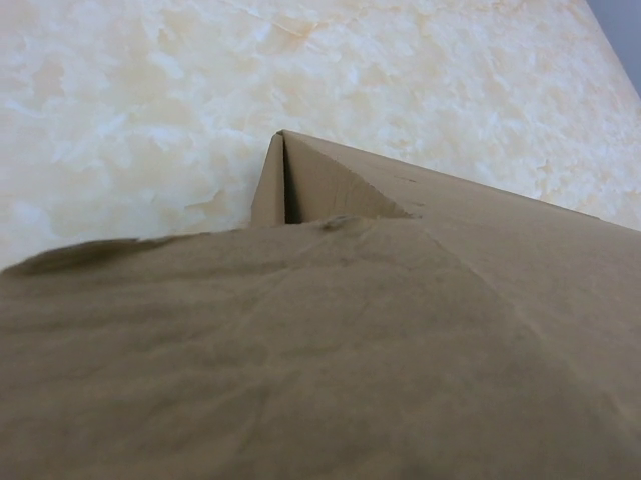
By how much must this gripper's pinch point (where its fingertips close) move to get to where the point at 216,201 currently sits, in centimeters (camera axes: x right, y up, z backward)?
(-7.1, 4.4, -10.2)

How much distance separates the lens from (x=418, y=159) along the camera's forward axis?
0.338 metres

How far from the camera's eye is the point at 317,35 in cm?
33.9

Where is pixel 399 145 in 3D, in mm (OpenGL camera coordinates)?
(63, 81, -334)

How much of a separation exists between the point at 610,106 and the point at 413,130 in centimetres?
35.9

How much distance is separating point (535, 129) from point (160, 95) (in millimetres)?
380

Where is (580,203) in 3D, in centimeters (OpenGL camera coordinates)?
(27.3, 4.0, -41.5)

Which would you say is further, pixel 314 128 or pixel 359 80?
pixel 359 80

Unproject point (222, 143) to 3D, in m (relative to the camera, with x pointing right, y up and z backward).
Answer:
(-0.070, 0.066, -0.267)

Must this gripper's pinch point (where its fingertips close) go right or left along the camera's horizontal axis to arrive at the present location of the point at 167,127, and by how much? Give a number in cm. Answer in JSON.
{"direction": "left", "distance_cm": 10.4}

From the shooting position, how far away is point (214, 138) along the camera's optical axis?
0.872 ft

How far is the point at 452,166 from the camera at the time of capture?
13.86 inches

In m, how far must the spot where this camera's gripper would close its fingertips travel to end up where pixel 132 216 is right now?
0.142

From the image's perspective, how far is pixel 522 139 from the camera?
411 mm

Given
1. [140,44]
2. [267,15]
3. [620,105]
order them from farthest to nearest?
[620,105] > [267,15] > [140,44]

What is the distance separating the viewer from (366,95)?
33.8 centimetres

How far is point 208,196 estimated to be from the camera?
250 mm

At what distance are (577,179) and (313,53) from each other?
12.52 inches

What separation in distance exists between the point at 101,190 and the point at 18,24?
119 millimetres

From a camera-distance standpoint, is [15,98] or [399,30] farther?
[399,30]

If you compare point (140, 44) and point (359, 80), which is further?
point (359, 80)

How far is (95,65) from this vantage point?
0.249 m

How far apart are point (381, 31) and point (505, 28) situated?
0.202 m

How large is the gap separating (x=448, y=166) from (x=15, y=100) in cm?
31.5

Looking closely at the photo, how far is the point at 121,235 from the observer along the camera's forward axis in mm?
222

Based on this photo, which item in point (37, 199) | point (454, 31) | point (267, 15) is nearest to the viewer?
point (37, 199)
